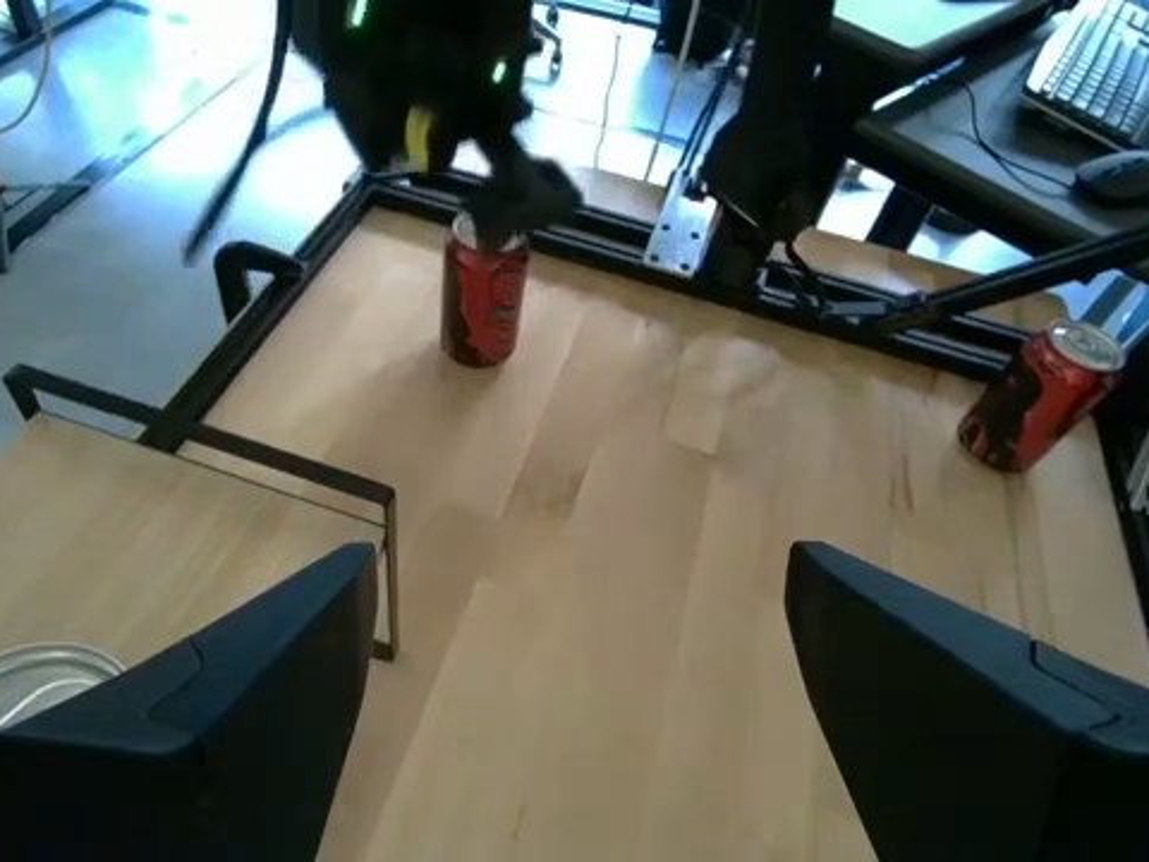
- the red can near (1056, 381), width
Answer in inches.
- My estimate is 2.5 in.
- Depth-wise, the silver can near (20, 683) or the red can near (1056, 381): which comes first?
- Should be the silver can.
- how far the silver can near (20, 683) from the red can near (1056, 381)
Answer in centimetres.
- Close to 66.5 cm.
